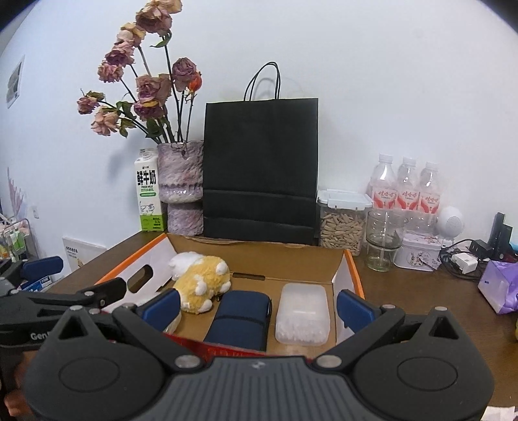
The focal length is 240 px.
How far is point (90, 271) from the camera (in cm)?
42.8
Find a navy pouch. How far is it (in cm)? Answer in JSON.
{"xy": [242, 319], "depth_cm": 28.1}
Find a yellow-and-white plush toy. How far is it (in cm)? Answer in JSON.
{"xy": [202, 277], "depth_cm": 33.5}
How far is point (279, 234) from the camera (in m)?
0.523
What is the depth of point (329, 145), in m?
0.538
